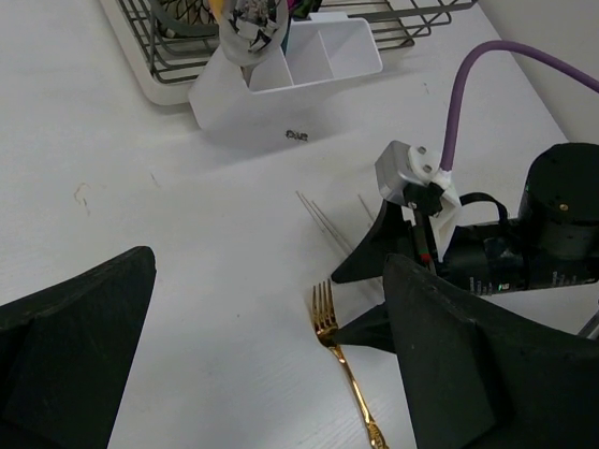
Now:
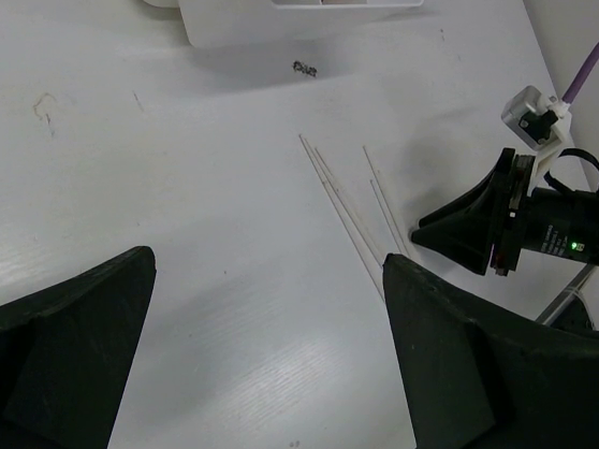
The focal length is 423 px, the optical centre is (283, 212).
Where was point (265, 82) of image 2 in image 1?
[262, 151]
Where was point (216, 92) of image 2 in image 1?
[219, 165]
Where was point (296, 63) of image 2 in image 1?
[289, 132]
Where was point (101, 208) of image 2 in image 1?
hidden
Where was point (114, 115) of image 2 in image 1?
[136, 193]
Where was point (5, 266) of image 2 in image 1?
hidden
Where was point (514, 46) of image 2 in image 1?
[503, 86]
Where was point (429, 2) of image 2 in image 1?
[408, 62]
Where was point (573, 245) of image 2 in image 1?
moved
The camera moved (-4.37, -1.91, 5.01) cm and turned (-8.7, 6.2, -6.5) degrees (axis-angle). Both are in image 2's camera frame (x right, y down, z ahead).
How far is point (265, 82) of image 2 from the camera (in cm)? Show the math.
Same point in image 1: (262, 151)
Lens distortion: small
Corrected for the turn = (262, 151) rotated by (8.7, -6.2, 6.5) degrees = (225, 78)
Shift in x = 225 - 265 = -40 px
Pixels from centre = 225 - 283 = -58 px
Depth = (focal length * move right - pixels from centre * move ahead) / shift = (423 * (-4.37) - (-58) * 5.01) / (-40) = (-1848.51 - (-290.58)) / (-40) = -1557.93 / (-40) = 38.9 cm
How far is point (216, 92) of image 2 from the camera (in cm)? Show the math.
Same point in image 1: (219, 165)
Lens distortion: small
Corrected for the turn = (219, 165) rotated by (8.7, -6.2, 6.5) degrees = (178, 86)
Shift in x = 178 - 216 = -38 px
Pixels from centre = 178 - 283 = -105 px
Depth = (focal length * move right - pixels from centre * move ahead) / shift = (423 * (-4.37) - (-105) * 5.01) / (-38) = (-1848.51 - (-526.05)) / (-38) = -1322.46 / (-38) = 34.8 cm
